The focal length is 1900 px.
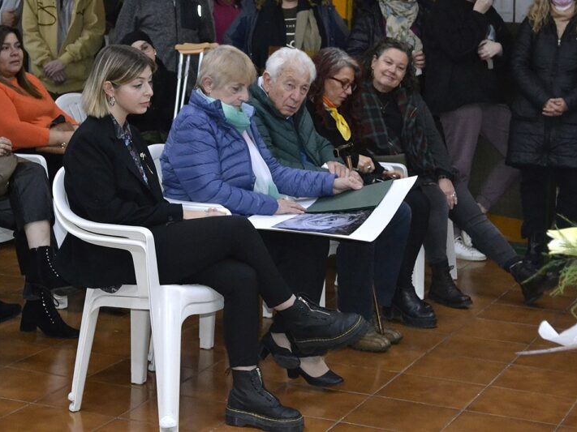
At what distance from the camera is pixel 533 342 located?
7594mm

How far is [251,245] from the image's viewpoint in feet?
18.9

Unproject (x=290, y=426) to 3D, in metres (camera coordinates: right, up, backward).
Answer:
(0.01, -0.64, -5.72)

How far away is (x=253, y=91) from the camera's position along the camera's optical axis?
7.38 m

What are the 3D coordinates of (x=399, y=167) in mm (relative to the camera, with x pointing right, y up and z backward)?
(487, 213, -8303)

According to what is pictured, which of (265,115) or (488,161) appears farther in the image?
(488,161)

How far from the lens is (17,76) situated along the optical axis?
327 inches

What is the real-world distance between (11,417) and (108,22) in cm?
549

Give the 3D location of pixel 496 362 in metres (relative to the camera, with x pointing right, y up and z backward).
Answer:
(0.78, -0.55, -7.09)

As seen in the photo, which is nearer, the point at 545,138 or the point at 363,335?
the point at 363,335

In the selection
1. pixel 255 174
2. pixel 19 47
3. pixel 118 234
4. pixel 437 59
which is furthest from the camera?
pixel 437 59

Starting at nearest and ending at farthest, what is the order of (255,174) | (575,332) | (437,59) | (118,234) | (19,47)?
(575,332), (118,234), (255,174), (19,47), (437,59)

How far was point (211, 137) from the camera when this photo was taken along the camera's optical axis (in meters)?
6.50

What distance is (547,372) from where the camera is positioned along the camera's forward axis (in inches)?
271

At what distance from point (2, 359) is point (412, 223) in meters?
1.98

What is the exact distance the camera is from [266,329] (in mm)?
7734

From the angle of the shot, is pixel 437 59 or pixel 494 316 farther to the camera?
pixel 437 59

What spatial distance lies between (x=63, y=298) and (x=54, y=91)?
2316 mm

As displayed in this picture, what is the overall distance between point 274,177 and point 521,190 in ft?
10.7

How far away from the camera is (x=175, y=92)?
9.76 meters

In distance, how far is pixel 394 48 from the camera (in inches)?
327

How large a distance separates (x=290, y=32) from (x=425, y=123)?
55.6 inches

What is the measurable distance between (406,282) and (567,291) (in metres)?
1.34
